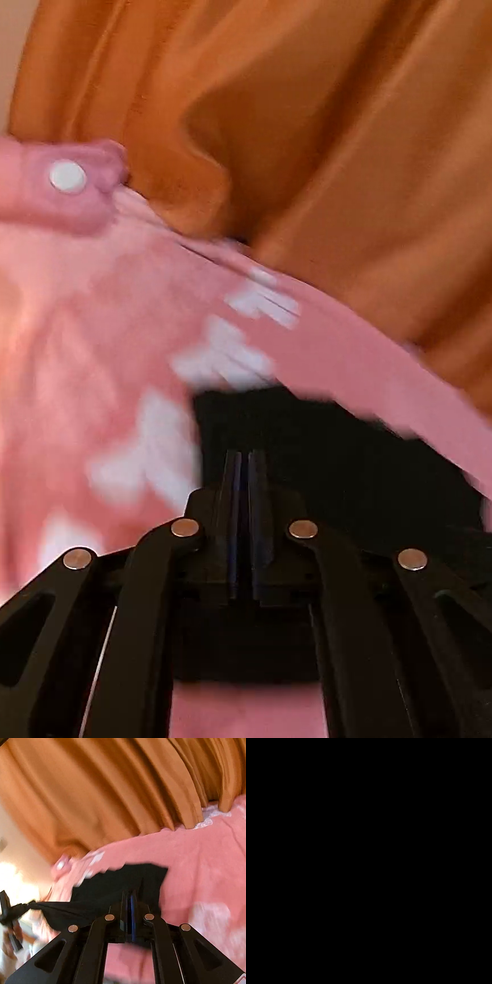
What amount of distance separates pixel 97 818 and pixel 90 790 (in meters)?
0.150

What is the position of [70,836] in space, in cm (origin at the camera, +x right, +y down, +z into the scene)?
(-32.6, -15.2, 66.7)

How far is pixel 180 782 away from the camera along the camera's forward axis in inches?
11.59

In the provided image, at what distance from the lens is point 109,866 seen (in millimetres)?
553

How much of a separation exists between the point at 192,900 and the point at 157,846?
10.67 inches

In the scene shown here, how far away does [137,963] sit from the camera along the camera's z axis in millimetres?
186

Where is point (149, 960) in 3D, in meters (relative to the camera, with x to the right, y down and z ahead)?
(0.054, 0.217, 0.181)

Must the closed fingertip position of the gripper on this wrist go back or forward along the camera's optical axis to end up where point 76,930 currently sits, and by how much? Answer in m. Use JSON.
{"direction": "back", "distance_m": 0.065}

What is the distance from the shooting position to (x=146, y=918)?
7.5cm

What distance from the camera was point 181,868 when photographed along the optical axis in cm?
31.1

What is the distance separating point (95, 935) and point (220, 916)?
0.254 meters

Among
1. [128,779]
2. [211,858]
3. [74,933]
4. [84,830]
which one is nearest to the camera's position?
[74,933]

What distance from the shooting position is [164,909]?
0.257 m

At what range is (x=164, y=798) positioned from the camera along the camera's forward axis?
38.7 centimetres

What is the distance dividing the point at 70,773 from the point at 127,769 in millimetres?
265

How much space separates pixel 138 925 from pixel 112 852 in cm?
54.0

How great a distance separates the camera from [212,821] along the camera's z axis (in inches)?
13.66

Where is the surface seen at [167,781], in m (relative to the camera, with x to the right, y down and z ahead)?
(0.145, -0.270, 0.301)

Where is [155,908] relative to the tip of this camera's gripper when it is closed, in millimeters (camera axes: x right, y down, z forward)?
(75, 79, 142)

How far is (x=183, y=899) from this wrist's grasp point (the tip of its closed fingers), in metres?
0.189

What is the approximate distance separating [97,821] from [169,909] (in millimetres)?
518

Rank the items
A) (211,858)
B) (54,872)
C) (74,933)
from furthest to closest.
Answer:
(54,872)
(211,858)
(74,933)

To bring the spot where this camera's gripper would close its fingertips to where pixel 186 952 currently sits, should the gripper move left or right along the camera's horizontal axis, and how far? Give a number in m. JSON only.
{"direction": "right", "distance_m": 0.027}

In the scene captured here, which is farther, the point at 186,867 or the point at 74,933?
the point at 186,867

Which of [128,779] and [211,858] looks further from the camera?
[128,779]

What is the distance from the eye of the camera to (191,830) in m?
0.397

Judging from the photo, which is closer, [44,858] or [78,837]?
[78,837]
